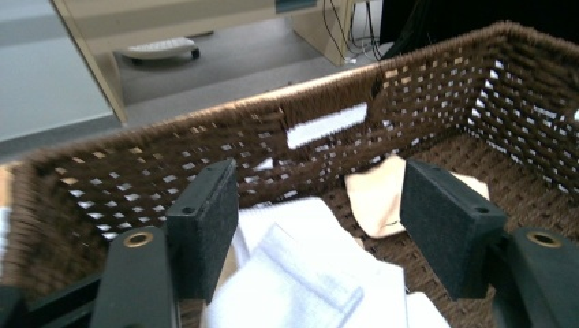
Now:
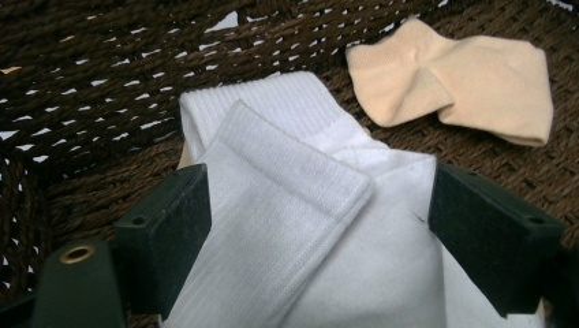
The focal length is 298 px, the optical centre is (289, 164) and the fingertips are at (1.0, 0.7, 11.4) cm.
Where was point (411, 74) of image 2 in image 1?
[393, 197]
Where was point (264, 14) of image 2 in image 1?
[290, 159]
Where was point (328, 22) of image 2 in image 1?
[332, 160]
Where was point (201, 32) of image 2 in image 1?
[249, 171]
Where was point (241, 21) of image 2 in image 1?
[275, 163]
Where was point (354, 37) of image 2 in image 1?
[351, 166]
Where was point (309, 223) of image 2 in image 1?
[321, 311]
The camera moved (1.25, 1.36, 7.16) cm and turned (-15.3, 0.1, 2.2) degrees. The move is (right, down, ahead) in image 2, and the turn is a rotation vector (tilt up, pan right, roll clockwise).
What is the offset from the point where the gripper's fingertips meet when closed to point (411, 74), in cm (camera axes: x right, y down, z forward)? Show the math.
In image 1: (393, 197)
Lens distortion: small
With the camera's turn undone = (393, 197) rotated by (15.3, -0.1, -2.2) degrees = (393, 113)
Parallax in y = 113 - 74 = 39 px
Pixels from centre = 113 - 164 = -51 px
Depth = (focal length × move down - pixels from centre × move ahead) / parallax = (298 × 1.36 - (-51) × 7.16) / 39 = (405.28 - (-365.16)) / 39 = 770.44 / 39 = 19.8 cm
Right of the camera = (x - centre x) × depth / focal length = (411 - 289) × 19.8 / 298 = 8.1 cm
Down from the camera = (y - centre y) × depth / focal length = (74 - 164) × 19.8 / 298 = -6.0 cm
From the fingertips = (right, down, depth) - fingertips = (8.1, -6.0, 19.8) - (1.0, 0.7, 11.4) = (7.1, -6.7, 8.4) cm
Would closing now pinch that exact spot? no
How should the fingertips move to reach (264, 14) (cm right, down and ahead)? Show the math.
In image 1: (290, 159)
Lens distortion: small
With the camera's turn undone = (290, 159) rotated by (15.3, -0.1, -2.2) degrees = (288, 77)
Parallax in y = 77 - 14 = 63 px
Pixels from centre = 77 - 164 = -87 px
Depth = (focal length × move down - pixels from centre × move ahead) / parallax = (298 × 1.36 - (-87) × 7.16) / 63 = (405.28 - (-622.92)) / 63 = 1028.2 / 63 = 16.3 cm
Right of the camera = (x - centre x) × depth / focal length = (264 - 289) × 16.3 / 298 = -1.4 cm
Down from the camera = (y - centre y) × depth / focal length = (14 - 164) × 16.3 / 298 = -8.2 cm
From the fingertips = (right, down, depth) - fingertips = (-1.4, -8.2, 16.3) - (1.0, 0.7, 11.4) = (-2.4, -8.9, 4.9) cm
Would closing now pinch that exact spot? no
